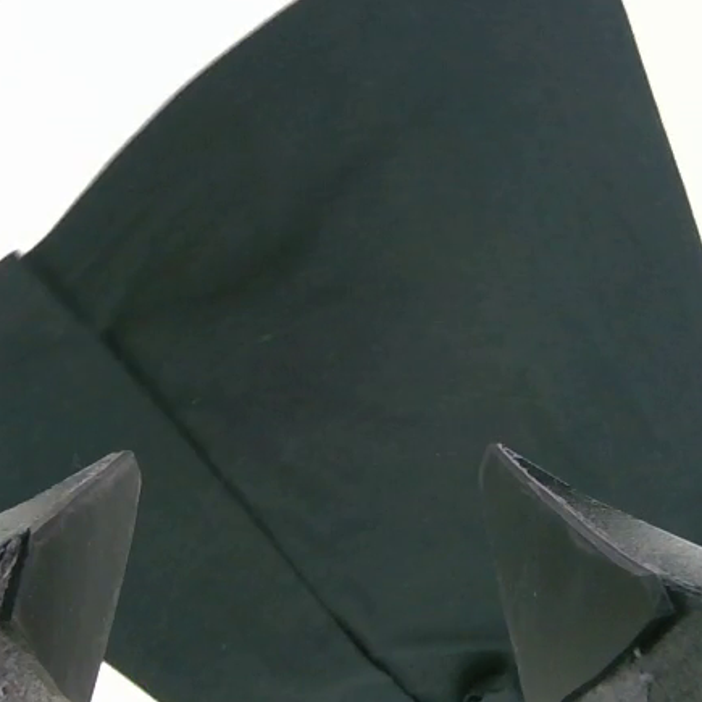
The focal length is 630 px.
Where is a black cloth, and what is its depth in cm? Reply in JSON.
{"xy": [396, 247], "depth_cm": 31.8}
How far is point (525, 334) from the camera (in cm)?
36.6
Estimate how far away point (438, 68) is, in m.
0.298
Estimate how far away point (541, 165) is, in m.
0.335
